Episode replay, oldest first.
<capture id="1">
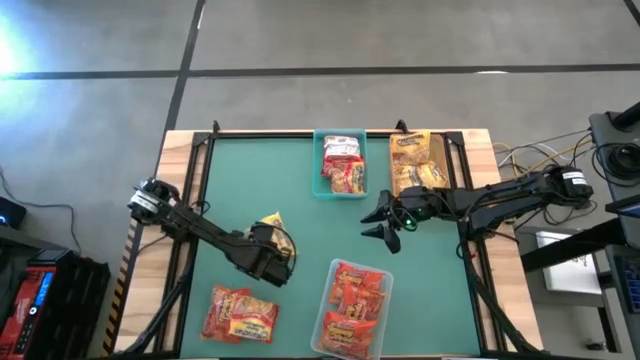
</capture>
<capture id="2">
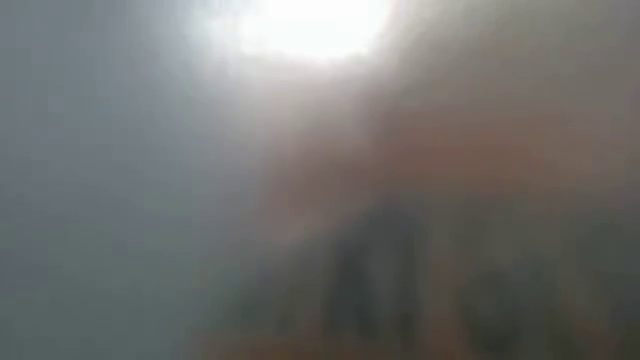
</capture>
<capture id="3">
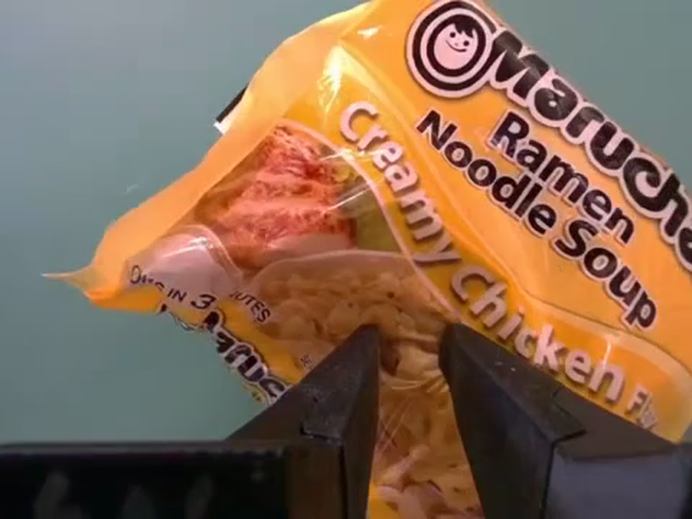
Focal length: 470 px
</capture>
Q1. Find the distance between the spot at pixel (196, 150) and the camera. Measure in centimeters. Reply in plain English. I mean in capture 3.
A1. The distance from the camera to the spot at pixel (196, 150) is 15.5 cm.

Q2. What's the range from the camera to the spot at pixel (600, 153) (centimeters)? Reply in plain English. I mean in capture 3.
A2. In camera coordinates, the spot at pixel (600, 153) has a depth of 9.3 cm.

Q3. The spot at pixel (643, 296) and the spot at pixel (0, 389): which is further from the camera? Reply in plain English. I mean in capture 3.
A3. Between the spot at pixel (643, 296) and the spot at pixel (0, 389), the object deeper in the scene is the spot at pixel (0, 389).

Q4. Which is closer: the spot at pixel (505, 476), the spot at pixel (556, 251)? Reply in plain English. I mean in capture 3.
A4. Comparing the spot at pixel (505, 476) and the spot at pixel (556, 251), the smaller distance from the camera belongs to the spot at pixel (505, 476).

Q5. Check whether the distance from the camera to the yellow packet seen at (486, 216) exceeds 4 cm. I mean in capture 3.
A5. Yes

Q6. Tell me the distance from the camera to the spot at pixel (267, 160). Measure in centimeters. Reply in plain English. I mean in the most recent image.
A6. The spot at pixel (267, 160) has a depth from the camera of 9.6 cm.

